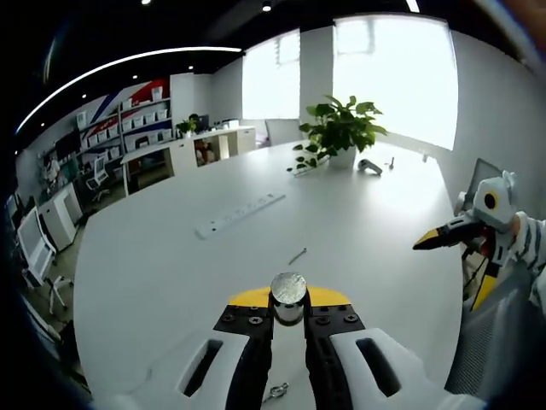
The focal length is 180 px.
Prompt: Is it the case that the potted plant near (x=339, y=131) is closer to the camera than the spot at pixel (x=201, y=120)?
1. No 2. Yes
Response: 2. Yes

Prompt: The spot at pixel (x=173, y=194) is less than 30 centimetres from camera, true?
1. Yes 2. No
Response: 2. No

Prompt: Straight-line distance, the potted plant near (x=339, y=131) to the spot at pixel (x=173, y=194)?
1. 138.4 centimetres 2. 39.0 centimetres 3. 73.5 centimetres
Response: 3. 73.5 centimetres

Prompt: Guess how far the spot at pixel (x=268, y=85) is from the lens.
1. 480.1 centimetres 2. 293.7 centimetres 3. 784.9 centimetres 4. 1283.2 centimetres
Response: 2. 293.7 centimetres

